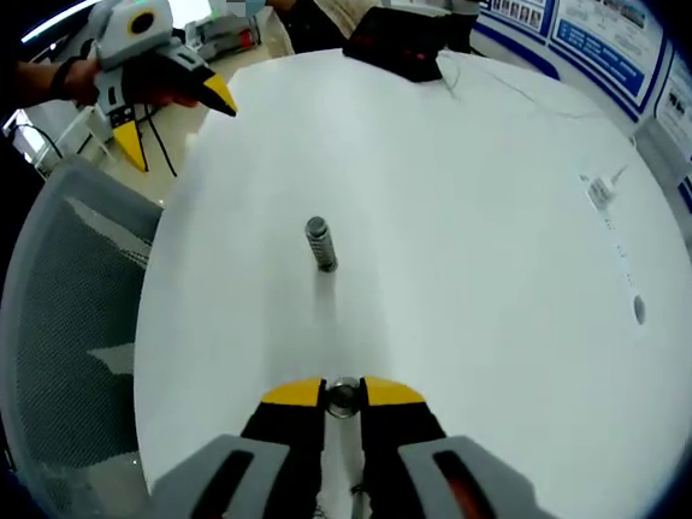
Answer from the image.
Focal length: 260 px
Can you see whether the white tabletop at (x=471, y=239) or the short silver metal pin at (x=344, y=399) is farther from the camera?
I'd go with the white tabletop.
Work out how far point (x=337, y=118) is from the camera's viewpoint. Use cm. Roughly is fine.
I'd say 30 cm.
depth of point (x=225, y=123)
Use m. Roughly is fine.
The depth is 0.32 m.
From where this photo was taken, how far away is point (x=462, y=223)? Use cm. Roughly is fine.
Estimated at 21 cm.
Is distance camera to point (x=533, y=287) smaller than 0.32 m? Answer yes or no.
Yes.
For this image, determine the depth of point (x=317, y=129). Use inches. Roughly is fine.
Estimated at 11 in.
